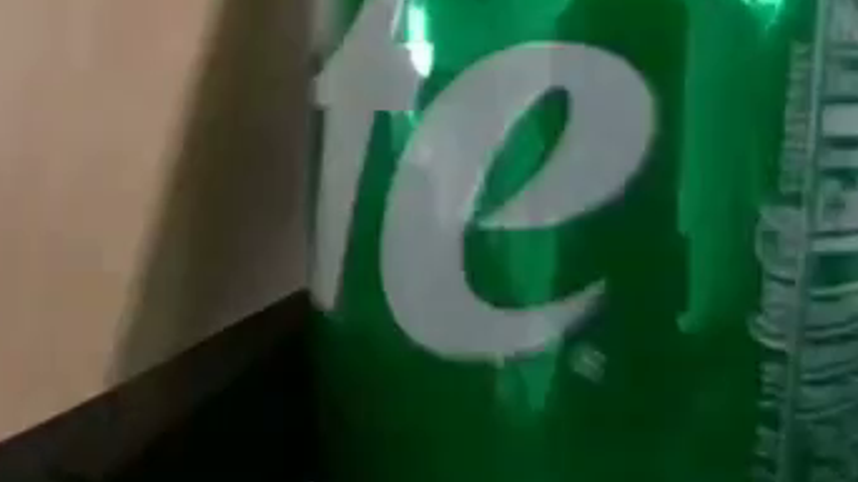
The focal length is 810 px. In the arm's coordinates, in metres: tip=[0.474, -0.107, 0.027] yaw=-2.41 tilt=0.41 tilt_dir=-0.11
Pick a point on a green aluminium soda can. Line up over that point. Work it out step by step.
Green aluminium soda can: pixel (595, 202)
Where the gripper would land: (620, 339)
Error right in the picture ≈ 0.005 m (measured parallel to the ground, though from here the point appears left of the landing spot)
Error up in the picture ≈ 0.021 m
Picture right, in the arm's axes = (cos(yaw), sin(yaw)) = (cos(-2.41), sin(-2.41)) = (-0.744, -0.668)
Picture up, in the arm's axes = (-sin(yaw), cos(yaw)) = (0.668, -0.744)
Move = error right · picture right + error up · picture up = 0.005 · (-0.744, -0.668) + 0.021 · (0.668, -0.744) = (0.010, -0.019) m
New position = tip + move = (0.474, -0.107) + (0.010, -0.019) = (0.484, -0.126) m
Distance to move = √(0.010² + (-0.019)²) = 0.021 m
Lined up already (within 0.02 m)? 0.021 ≥ 0.02, so no
